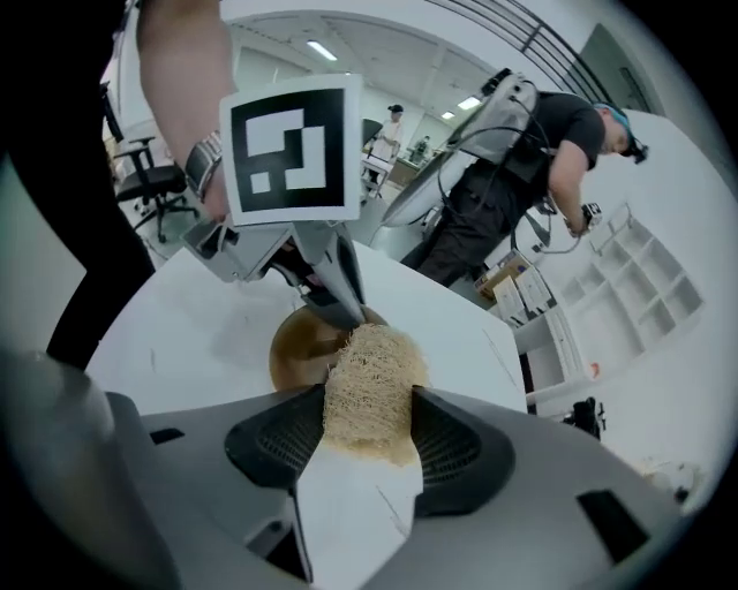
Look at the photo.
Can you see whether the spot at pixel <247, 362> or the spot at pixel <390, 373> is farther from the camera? The spot at pixel <247, 362>.
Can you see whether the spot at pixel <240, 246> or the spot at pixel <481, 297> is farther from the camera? The spot at pixel <481, 297>.
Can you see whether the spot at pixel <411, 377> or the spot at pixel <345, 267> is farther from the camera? The spot at pixel <345, 267>.
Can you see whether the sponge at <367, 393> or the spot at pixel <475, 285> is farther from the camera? The spot at pixel <475, 285>.
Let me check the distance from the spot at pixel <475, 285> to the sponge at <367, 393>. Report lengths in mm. 2271 mm.
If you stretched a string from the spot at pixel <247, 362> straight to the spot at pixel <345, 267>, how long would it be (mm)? 142 mm.
